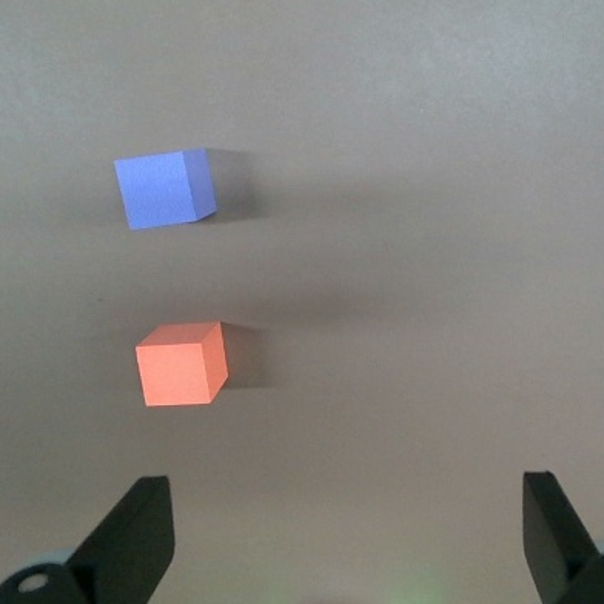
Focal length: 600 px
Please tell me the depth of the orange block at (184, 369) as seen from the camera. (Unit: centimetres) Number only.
55.0
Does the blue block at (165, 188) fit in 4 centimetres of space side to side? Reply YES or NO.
NO
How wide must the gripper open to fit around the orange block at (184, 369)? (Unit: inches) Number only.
3.1
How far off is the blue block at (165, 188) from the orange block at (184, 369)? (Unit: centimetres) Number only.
16.7
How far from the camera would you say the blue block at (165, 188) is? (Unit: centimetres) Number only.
50.6
